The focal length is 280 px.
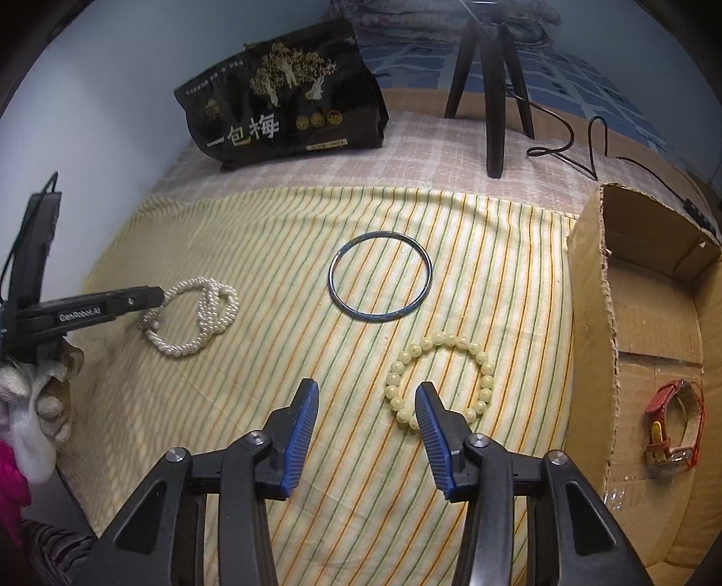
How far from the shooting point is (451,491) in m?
0.061

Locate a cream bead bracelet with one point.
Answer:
(440, 377)

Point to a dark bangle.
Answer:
[379, 282]

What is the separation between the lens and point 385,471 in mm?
133

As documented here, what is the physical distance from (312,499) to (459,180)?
264mm

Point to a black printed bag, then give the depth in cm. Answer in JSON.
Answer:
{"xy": [280, 108], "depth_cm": 22.7}

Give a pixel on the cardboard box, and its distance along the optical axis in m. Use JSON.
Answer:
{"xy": [591, 316], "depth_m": 0.103}

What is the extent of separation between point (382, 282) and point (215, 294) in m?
0.140

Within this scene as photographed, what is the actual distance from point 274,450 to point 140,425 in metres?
0.215

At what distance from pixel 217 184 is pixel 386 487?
369 millimetres

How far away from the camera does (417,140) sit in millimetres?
252

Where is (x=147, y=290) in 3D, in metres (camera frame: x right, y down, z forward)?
(-0.187, -0.019, 0.187)

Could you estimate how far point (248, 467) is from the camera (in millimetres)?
60

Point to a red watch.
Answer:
(675, 426)

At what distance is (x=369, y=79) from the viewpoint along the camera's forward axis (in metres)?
0.199

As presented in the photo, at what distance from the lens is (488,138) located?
0.665 ft

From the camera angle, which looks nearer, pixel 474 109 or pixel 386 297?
pixel 386 297

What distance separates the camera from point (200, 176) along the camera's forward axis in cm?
32.8

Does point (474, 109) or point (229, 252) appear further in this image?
point (474, 109)

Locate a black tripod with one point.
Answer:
(492, 81)

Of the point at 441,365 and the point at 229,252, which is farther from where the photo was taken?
the point at 229,252

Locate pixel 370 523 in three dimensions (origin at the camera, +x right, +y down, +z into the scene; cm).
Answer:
(0.4, 11.6, 12.1)

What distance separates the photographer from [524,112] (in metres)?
0.212
